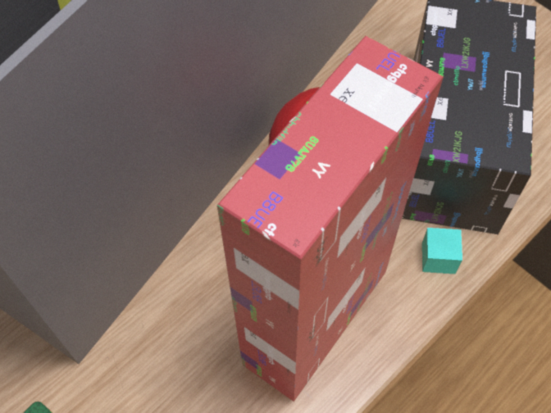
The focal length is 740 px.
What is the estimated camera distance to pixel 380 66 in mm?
295

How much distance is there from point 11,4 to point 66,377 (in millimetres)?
210

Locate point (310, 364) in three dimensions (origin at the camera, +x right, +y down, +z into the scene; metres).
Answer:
(0.019, 0.085, 0.398)

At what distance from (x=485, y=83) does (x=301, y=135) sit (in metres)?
0.203

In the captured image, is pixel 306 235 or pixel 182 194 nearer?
pixel 306 235

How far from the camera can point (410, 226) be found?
47.6 centimetres

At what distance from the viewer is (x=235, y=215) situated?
0.263 metres

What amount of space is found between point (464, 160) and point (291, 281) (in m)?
0.177

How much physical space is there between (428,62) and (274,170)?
21.2 centimetres

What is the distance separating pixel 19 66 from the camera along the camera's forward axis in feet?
0.860

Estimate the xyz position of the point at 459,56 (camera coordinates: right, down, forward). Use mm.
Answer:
(112, -92, 450)

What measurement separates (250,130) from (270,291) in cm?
19.9

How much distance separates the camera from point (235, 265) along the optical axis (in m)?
0.303

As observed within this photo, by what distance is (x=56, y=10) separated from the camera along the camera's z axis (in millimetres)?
393

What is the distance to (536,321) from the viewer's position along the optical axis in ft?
4.662

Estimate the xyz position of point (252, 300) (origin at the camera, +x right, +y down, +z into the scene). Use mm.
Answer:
(-10, 41, 324)

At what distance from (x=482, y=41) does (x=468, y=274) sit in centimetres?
14.5

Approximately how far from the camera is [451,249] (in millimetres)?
445

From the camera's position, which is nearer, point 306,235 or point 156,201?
point 306,235

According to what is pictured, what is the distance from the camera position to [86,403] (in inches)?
16.64
